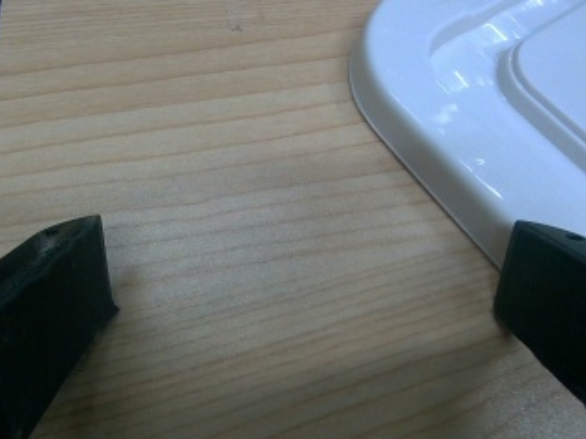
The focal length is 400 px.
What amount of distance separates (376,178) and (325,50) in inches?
2.03

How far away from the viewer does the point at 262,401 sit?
9.0 cm

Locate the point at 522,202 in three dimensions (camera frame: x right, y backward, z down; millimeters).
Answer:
(56, -101, -4)

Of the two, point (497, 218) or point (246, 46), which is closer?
point (497, 218)

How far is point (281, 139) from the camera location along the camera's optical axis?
0.120 m

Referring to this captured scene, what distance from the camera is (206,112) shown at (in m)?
0.122

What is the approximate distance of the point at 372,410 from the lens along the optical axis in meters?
0.091

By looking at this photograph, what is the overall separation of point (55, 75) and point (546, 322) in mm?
148

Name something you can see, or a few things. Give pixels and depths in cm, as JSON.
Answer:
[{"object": "white lid", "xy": [462, 110], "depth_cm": 11.1}]

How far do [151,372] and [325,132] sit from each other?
0.082 meters

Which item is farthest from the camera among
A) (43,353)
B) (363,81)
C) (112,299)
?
(363,81)

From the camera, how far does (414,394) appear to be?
3.66 inches

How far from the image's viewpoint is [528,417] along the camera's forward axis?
93 mm

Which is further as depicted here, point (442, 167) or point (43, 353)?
point (442, 167)

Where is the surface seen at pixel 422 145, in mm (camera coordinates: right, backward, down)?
(34, -109, -20)

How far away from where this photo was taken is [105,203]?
107 mm

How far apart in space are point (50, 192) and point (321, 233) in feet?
0.252

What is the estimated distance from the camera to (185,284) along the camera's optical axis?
3.93 inches
